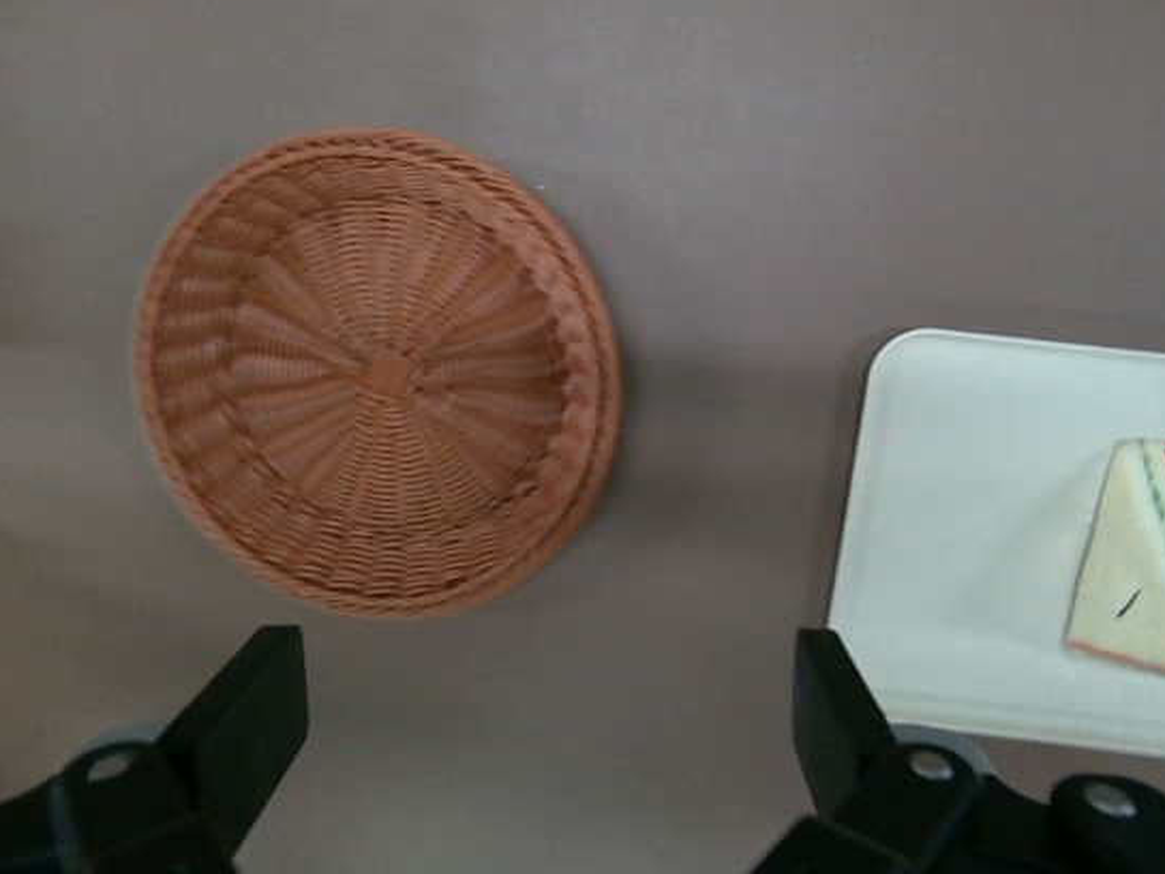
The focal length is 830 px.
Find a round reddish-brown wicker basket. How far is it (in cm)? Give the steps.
Position in the image: (382, 390)
Edges: (377, 131), (377, 613)
Span in pixels = 613 - 131 = 482 px
True span: about 28.9 cm
Distance from the camera = focal length * true span / span in pixels = 830 * 28.9 / 482 = 49.8 cm
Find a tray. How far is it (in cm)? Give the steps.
Position in the image: (990, 433)
Edges: (1057, 742), (1099, 348)
Span in pixels = sqrt((1099 - 1057)^2 + (742 - 348)^2) = 396 px
True span: about 26.6 cm
Distance from the camera = focal length * true span / span in pixels = 830 * 26.6 / 396 = 55.8 cm
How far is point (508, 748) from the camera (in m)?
0.585
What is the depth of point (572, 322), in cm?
49.2
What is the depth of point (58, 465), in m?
0.568
